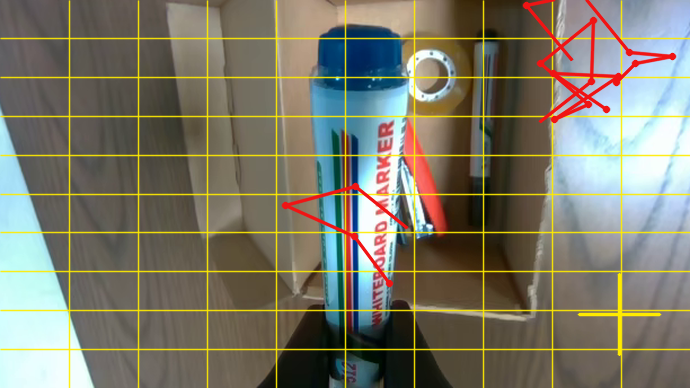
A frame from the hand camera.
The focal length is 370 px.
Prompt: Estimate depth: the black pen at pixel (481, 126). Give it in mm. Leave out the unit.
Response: 259

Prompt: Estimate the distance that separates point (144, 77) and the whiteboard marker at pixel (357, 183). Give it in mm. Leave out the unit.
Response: 344

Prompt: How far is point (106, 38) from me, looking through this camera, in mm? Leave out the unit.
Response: 334

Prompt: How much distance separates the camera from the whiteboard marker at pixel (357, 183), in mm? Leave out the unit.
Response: 63

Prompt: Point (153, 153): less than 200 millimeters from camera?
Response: no

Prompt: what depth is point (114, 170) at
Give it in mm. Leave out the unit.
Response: 372

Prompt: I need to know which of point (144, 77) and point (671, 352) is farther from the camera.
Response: point (144, 77)

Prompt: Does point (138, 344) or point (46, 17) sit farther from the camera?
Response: point (138, 344)

